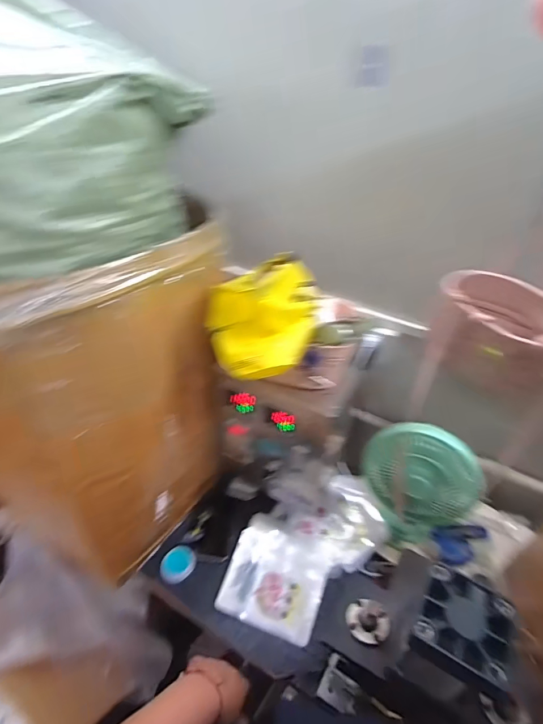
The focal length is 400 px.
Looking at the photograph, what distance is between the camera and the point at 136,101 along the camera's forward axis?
1.712ft

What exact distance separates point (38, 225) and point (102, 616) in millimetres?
853

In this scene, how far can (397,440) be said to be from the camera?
78.9 centimetres

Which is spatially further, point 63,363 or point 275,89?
point 275,89

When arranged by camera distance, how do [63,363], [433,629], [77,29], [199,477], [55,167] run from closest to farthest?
[433,629], [55,167], [63,363], [77,29], [199,477]

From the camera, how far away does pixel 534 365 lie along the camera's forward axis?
2.225 ft

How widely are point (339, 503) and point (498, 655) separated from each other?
0.547m

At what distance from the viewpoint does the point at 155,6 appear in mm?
1605

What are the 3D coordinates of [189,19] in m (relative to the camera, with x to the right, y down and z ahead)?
(-0.338, -1.413, 1.667)

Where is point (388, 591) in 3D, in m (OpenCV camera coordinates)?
(0.181, 0.356, 0.626)

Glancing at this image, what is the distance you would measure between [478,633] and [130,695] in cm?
82.0

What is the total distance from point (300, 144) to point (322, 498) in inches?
65.00

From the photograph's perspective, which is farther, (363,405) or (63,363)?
(363,405)

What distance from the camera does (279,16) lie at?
1690mm

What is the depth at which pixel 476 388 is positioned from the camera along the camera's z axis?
0.803 metres

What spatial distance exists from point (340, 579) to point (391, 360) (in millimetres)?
519

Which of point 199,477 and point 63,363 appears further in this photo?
point 199,477

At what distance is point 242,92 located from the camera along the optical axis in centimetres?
183.8

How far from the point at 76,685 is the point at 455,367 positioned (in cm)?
105.1

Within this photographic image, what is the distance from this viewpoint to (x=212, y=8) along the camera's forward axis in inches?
64.79

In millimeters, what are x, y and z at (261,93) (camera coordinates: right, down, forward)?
(-48, -1224, 1844)

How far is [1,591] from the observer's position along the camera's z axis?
0.824m

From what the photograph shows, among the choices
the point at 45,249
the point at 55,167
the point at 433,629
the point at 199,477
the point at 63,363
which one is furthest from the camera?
the point at 199,477
